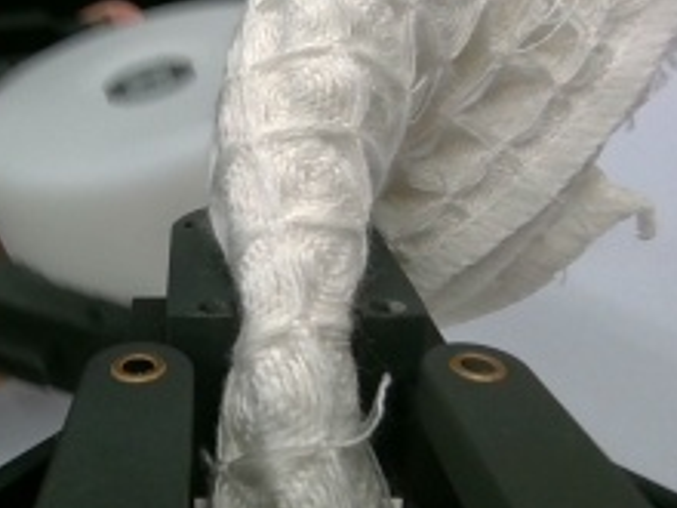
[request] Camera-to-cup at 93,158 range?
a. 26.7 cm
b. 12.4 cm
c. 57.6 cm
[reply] b
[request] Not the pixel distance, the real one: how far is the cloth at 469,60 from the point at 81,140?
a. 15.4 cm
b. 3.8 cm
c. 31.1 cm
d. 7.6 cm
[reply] d
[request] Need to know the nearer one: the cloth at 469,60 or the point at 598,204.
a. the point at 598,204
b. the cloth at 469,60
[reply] b
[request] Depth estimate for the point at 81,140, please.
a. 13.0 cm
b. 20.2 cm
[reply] a
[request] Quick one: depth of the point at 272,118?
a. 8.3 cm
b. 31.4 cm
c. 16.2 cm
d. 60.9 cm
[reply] a
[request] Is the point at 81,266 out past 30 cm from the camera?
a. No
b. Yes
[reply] a
